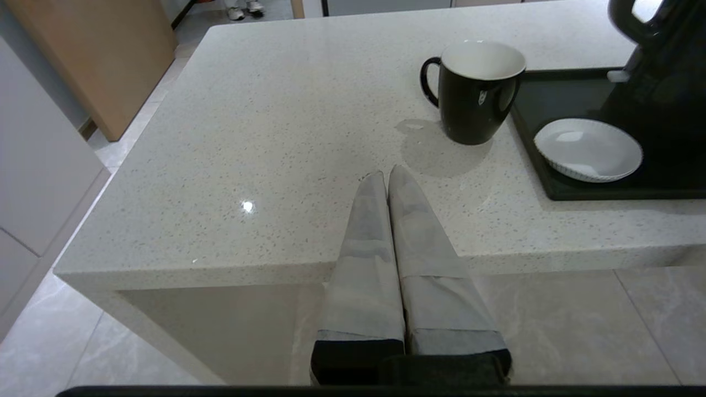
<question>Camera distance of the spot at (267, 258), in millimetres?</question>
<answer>354 mm.</answer>
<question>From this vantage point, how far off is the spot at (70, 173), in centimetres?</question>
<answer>About 152.6 cm.</answer>
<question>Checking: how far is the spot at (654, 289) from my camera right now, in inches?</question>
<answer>43.4 in from the camera.</answer>
